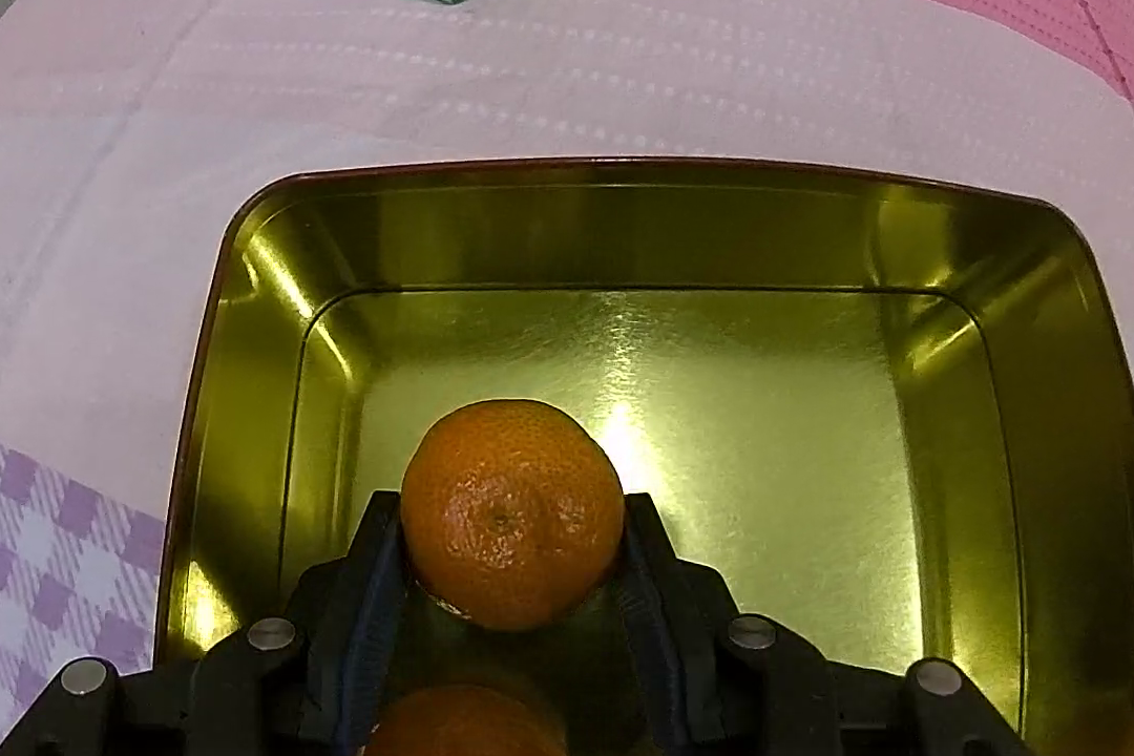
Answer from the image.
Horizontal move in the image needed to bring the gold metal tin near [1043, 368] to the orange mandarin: left.
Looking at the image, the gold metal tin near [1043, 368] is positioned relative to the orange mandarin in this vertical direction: up.
